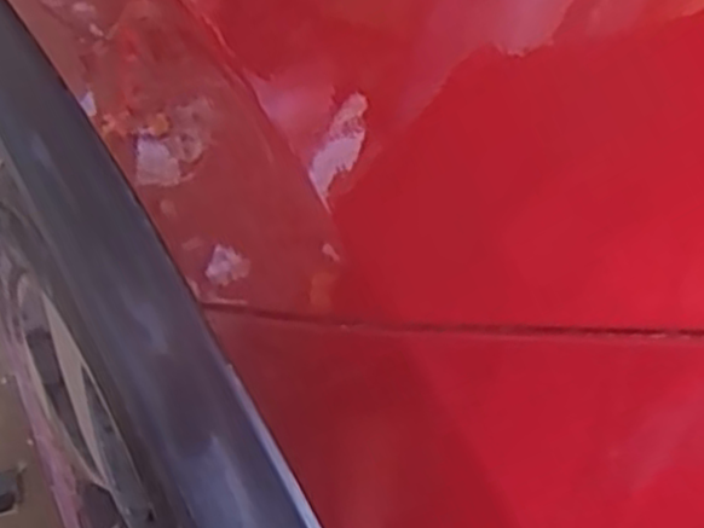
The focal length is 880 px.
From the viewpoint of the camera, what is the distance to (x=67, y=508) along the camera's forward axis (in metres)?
0.91

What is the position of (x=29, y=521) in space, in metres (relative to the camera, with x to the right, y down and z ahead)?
(-0.418, 0.334, 1.092)

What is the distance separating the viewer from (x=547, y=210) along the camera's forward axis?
39.5 cm

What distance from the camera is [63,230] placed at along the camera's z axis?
12.94 inches

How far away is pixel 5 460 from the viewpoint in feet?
3.85

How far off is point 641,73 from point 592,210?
70 millimetres

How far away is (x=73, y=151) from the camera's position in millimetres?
320

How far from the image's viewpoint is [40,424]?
0.90 metres

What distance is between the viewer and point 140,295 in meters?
0.29

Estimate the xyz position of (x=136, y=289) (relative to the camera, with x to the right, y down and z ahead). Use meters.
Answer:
(-0.074, 0.009, 0.296)

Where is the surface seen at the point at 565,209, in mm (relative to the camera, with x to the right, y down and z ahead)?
(91, -23, 393)

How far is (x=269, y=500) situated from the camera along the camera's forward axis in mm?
277

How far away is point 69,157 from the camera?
0.32 m
